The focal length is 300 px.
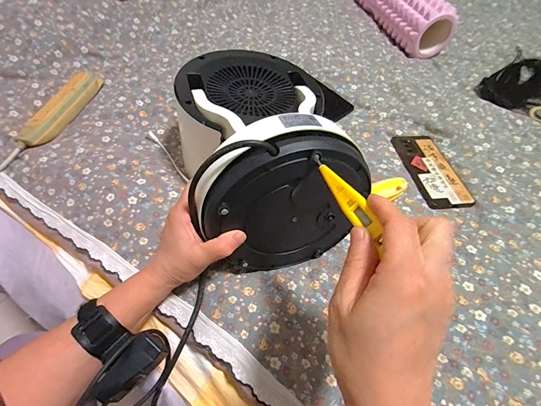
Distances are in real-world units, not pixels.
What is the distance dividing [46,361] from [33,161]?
33.3cm

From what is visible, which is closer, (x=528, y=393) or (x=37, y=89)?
(x=528, y=393)

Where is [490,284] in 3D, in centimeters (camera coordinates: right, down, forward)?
(27.6, 10.2, 37.7)

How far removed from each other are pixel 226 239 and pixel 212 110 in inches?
6.32

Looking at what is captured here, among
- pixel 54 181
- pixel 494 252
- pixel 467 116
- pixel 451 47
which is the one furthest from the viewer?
pixel 451 47

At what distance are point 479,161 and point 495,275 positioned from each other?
0.736ft

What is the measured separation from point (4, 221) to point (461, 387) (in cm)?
67.6

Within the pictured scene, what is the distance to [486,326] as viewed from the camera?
34.8cm

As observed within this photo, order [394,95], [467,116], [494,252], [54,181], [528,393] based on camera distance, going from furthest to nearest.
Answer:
[394,95], [467,116], [54,181], [494,252], [528,393]

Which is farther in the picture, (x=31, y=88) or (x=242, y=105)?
(x=31, y=88)

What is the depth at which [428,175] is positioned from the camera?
1.624 ft

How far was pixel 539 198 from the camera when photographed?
46.4 cm

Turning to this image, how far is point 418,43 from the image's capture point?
0.752 meters

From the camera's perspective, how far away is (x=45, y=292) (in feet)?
1.476

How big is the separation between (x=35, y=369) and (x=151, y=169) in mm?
275

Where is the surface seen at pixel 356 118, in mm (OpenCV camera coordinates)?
(170, -167, 595)

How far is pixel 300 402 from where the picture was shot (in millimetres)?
316

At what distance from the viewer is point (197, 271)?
1.106 ft

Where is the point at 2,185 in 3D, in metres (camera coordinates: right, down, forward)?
(-0.427, -0.027, 0.477)

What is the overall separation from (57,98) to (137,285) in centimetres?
39.6

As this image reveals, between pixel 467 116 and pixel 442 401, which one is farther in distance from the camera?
pixel 467 116

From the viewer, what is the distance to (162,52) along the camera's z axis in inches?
26.86

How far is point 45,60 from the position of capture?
0.583 m
